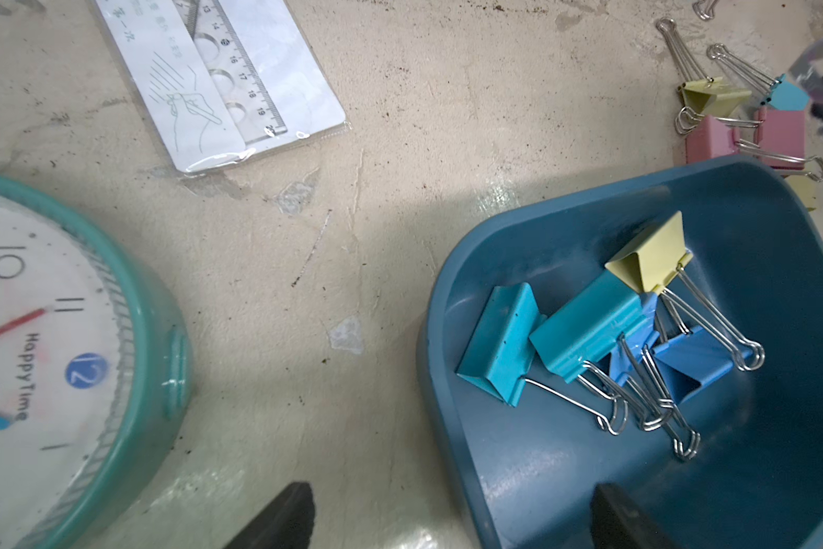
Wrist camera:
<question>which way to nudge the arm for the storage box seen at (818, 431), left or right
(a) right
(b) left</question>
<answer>(a)</answer>
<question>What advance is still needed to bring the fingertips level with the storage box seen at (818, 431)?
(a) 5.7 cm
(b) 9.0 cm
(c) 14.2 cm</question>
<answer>(b)</answer>
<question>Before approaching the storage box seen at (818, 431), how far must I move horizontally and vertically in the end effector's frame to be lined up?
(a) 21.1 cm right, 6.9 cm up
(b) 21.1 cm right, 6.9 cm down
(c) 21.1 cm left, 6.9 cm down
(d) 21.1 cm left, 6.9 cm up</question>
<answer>(b)</answer>
